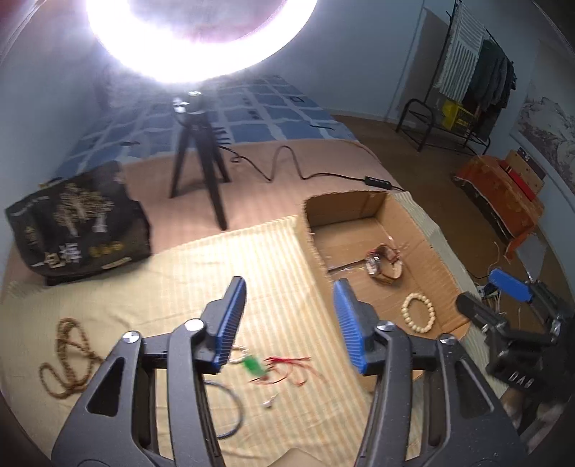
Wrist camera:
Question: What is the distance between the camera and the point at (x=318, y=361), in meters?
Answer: About 0.22m from the camera.

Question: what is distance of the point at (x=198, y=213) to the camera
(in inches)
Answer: I'd say 13in.

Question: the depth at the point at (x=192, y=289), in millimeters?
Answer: Depth: 253mm.

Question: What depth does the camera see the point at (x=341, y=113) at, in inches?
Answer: Close to 66in.

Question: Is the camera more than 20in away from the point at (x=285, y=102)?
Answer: Yes.

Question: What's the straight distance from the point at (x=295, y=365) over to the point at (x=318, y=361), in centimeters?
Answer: About 3cm, straight-line.

